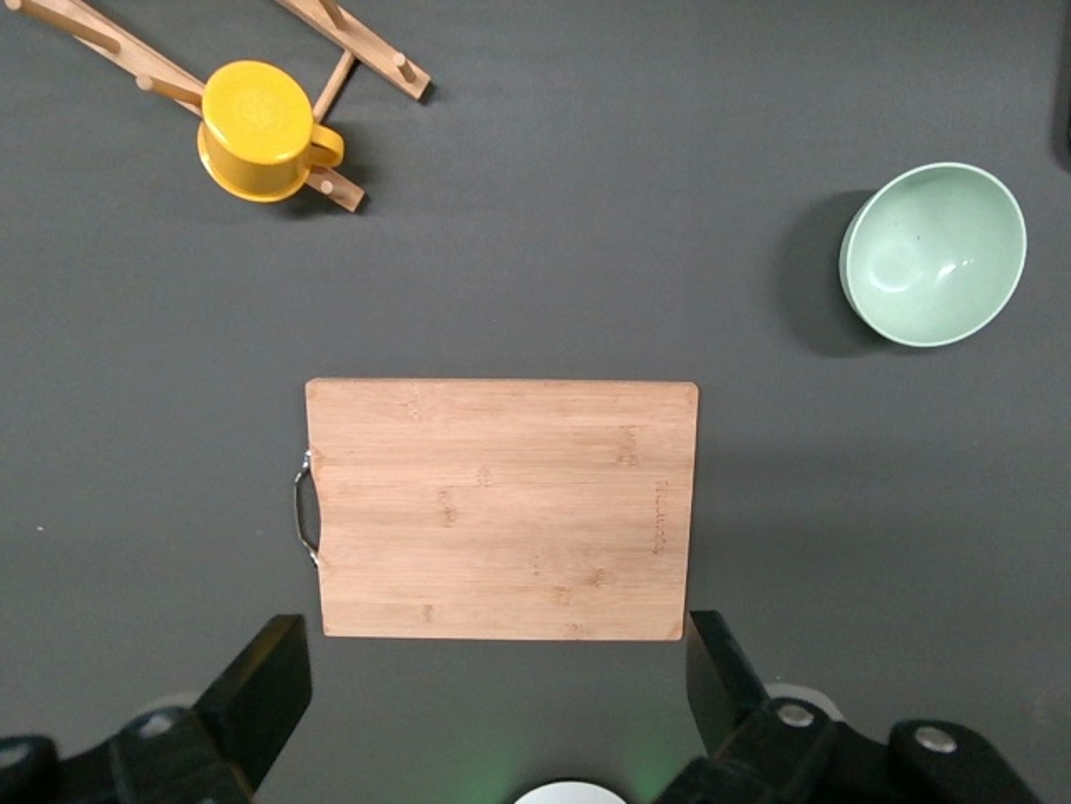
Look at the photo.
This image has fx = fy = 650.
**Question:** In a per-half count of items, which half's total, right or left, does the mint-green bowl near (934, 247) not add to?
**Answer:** left

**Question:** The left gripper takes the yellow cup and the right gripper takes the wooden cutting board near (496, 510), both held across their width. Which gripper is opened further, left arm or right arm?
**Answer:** right arm

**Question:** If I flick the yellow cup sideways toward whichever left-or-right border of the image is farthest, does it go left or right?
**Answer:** right

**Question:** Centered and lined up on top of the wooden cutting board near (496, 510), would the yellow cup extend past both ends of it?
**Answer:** no

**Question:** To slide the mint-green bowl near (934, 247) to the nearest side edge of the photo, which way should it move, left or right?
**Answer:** right

